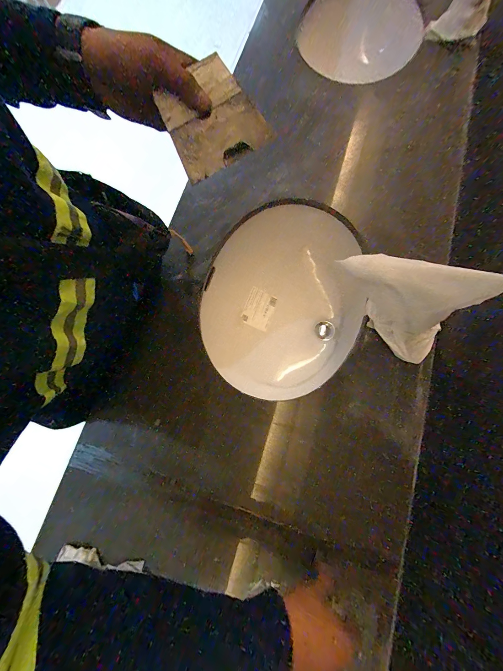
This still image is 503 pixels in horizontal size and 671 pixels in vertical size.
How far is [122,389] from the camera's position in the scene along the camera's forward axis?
508 mm

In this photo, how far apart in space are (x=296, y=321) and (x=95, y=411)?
1.630 ft

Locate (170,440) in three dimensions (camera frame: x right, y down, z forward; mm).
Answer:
(-153, 197, 502)

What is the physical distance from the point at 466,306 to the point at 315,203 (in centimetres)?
36.6

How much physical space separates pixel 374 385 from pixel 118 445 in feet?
1.589

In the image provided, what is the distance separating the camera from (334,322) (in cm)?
72.2

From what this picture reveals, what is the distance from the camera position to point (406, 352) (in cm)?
48.0

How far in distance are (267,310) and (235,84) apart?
468 millimetres

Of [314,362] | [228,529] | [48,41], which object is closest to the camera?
[48,41]

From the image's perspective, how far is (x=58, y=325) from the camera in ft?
0.876

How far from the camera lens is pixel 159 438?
50.2 cm

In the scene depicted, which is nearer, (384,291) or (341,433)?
(384,291)

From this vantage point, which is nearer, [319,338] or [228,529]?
[228,529]

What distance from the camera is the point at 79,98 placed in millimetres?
301

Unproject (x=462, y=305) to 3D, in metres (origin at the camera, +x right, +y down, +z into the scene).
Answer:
(0.313, -0.044, 0.394)

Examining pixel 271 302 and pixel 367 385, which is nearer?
pixel 367 385

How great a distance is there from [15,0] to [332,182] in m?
0.422

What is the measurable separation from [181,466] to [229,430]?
0.355 ft

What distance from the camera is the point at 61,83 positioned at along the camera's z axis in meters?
0.292

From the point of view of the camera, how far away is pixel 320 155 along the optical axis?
40.5 cm

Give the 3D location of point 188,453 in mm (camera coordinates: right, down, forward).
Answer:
(-118, 221, 497)

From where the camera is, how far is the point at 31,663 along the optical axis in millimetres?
201

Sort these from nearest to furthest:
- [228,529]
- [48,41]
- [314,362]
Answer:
[48,41]
[228,529]
[314,362]
